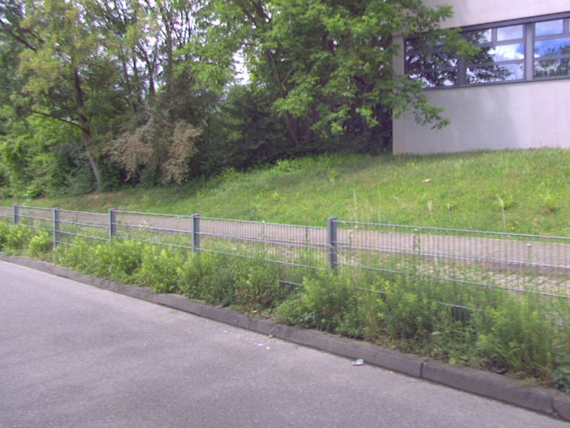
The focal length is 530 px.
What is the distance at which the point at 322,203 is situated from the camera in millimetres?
16864

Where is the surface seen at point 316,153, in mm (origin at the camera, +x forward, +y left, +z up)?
(26323, -1602, 2933)

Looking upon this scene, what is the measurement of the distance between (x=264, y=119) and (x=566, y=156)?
14550 millimetres

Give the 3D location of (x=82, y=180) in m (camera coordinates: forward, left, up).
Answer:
(30.37, 10.81, 1.82)

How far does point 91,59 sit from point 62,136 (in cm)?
1125

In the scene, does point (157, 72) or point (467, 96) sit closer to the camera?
point (467, 96)

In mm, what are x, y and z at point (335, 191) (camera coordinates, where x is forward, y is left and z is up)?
(17465, -1705, 698)

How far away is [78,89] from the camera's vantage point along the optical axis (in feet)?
97.1

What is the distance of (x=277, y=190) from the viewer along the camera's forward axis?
19909 mm

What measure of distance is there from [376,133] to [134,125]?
17083 mm

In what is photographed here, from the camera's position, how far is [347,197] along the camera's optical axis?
16.7m

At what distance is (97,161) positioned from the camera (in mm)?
28654

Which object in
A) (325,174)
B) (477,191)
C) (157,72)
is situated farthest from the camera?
(157,72)

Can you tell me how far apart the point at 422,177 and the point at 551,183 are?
4204mm

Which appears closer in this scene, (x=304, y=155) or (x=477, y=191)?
(x=477, y=191)

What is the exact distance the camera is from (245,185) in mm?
22050

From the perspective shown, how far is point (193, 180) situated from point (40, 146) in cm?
1326

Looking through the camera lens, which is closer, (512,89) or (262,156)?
(512,89)

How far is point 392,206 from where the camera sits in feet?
48.4

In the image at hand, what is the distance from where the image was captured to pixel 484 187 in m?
13.7

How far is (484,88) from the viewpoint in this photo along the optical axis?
2246 centimetres

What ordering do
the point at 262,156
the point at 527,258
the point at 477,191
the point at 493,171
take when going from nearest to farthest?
the point at 527,258 → the point at 477,191 → the point at 493,171 → the point at 262,156

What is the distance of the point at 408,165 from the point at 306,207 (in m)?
4.51
